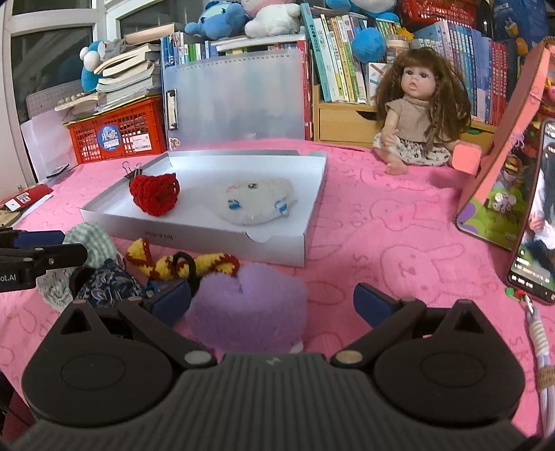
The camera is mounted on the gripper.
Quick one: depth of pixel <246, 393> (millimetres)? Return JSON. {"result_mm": 44}
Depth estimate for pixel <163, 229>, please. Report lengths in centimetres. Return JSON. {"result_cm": 23.3}
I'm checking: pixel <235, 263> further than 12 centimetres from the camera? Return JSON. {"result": true}
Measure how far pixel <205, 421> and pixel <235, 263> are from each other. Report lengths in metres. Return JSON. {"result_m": 0.174}
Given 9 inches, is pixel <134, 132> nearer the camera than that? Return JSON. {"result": false}
